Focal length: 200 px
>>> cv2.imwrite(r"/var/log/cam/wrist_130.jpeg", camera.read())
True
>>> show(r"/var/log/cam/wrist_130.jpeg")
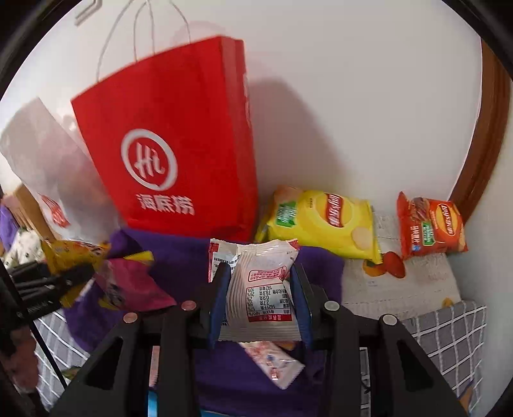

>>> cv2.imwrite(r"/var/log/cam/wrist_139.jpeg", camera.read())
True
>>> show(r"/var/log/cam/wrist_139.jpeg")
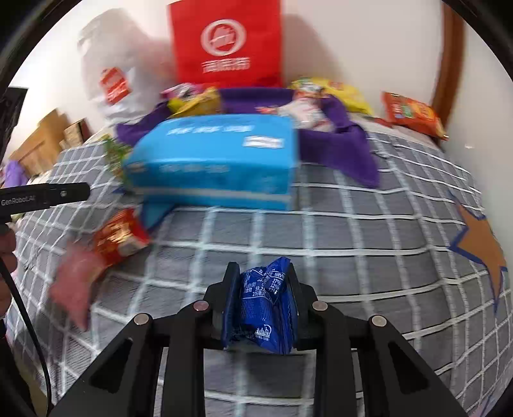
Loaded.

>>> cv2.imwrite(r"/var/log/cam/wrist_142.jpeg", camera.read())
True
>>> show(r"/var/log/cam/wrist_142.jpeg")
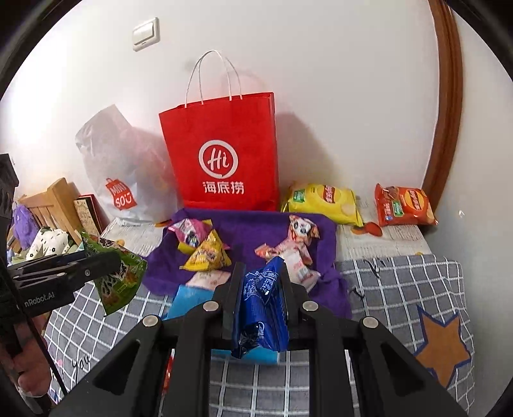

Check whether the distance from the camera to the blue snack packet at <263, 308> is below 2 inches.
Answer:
Nope
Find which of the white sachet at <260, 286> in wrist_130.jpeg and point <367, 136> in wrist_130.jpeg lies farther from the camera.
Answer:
Point <367, 136> in wrist_130.jpeg
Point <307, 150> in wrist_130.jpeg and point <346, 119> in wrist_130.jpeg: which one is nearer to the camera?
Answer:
Point <346, 119> in wrist_130.jpeg
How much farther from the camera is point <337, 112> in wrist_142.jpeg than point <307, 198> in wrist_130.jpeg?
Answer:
4 inches
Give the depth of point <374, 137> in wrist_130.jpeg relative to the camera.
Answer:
10 inches
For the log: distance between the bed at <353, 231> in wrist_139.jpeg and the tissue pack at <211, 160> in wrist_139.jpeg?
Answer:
5 inches
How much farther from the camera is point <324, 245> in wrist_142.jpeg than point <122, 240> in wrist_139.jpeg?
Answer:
8 inches
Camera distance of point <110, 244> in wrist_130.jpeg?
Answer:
10 inches
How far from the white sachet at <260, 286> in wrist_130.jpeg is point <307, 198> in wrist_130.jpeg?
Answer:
8 inches
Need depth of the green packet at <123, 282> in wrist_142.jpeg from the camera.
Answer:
5 inches
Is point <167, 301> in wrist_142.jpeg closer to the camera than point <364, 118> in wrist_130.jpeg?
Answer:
Nope
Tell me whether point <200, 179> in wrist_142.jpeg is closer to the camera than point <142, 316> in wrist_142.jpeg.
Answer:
Nope
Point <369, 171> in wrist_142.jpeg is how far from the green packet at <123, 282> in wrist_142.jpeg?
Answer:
22 inches
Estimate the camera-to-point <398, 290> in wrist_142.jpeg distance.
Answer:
11 inches
